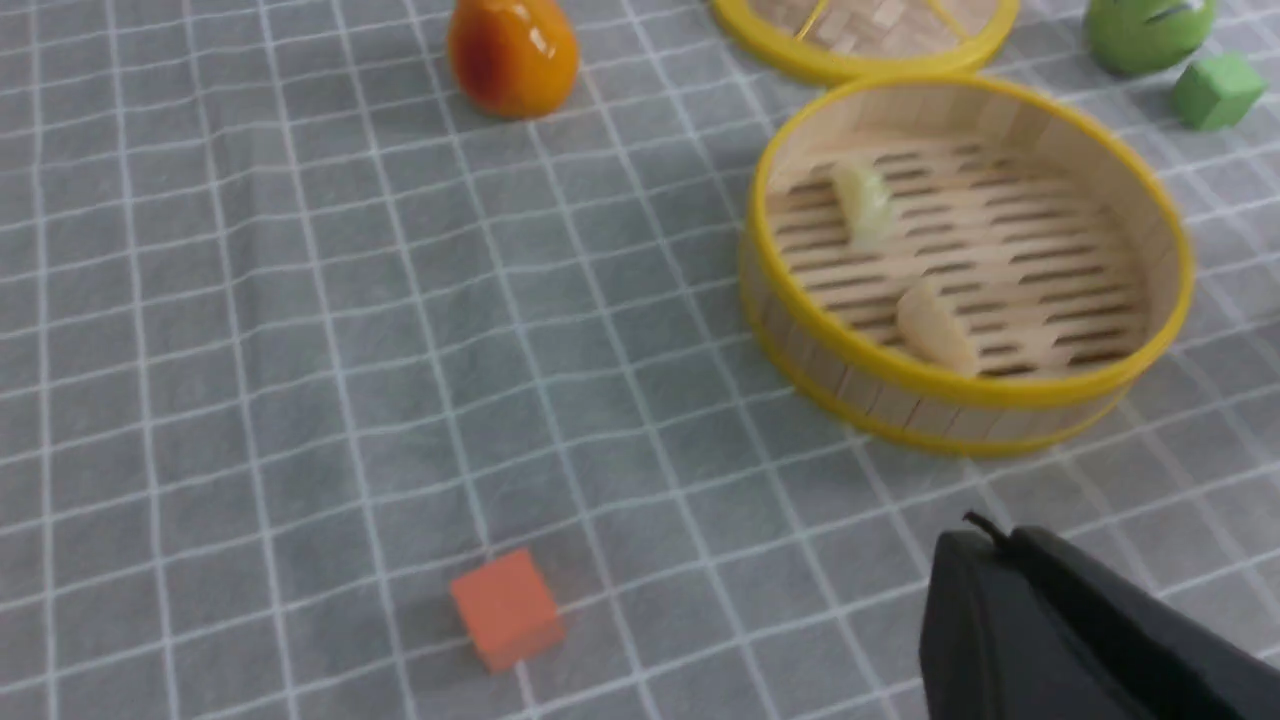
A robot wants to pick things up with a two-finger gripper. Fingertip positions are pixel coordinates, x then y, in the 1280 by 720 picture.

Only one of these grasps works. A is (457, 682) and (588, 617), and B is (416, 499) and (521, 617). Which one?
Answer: A

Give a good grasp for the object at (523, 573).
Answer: [[447, 650], [569, 589]]

